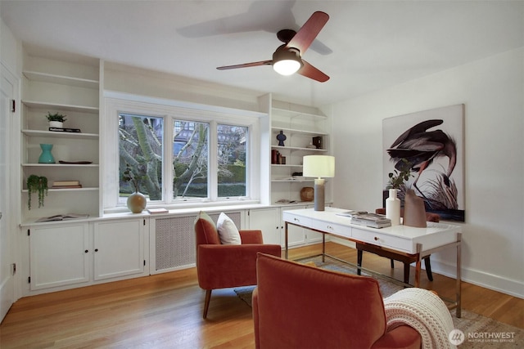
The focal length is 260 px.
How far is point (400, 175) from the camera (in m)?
2.32
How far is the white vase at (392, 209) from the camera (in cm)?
234.6
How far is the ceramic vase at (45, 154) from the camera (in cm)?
278.9
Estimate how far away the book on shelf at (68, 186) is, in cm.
284.0
